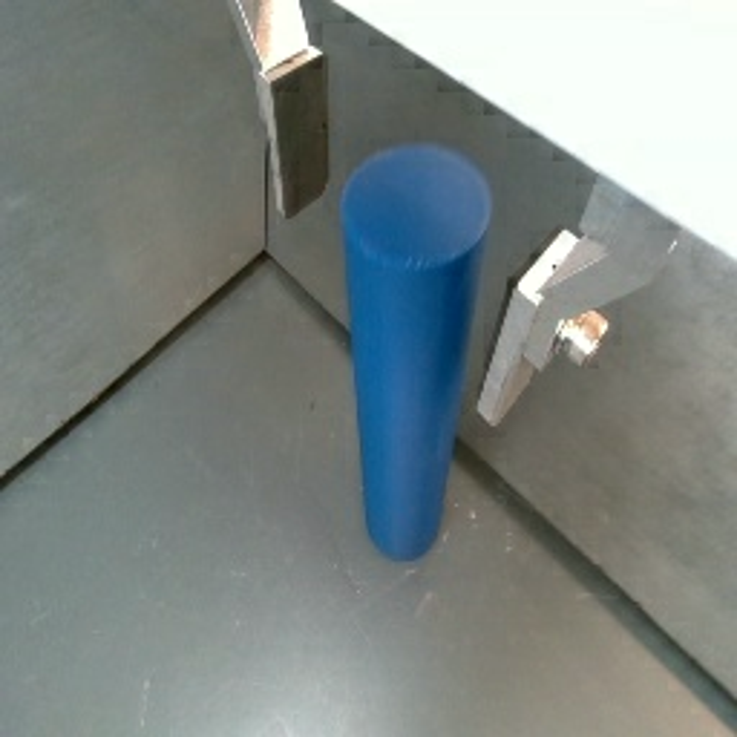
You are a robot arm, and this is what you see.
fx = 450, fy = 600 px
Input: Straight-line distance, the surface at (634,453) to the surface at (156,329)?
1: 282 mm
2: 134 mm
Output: 1
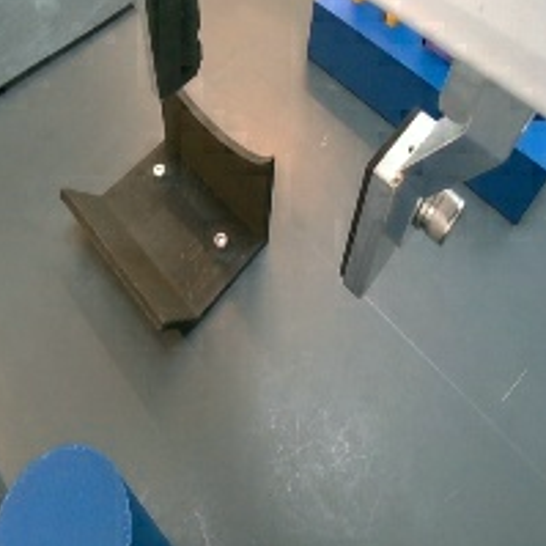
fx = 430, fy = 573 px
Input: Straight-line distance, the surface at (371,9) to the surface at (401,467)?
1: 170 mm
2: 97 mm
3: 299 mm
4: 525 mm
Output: 3
